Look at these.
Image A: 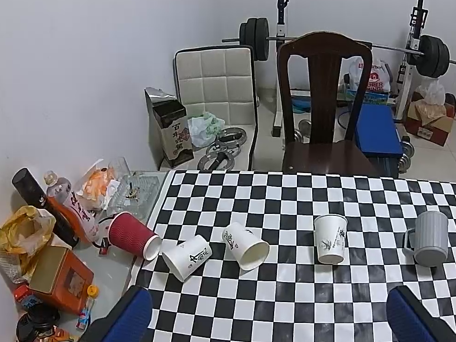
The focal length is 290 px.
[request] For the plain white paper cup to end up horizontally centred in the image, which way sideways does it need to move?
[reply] left
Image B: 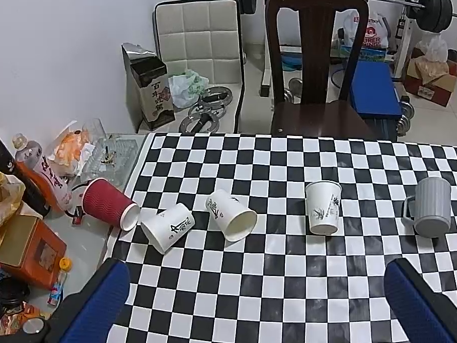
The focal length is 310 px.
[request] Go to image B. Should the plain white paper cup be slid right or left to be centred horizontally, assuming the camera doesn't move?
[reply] left
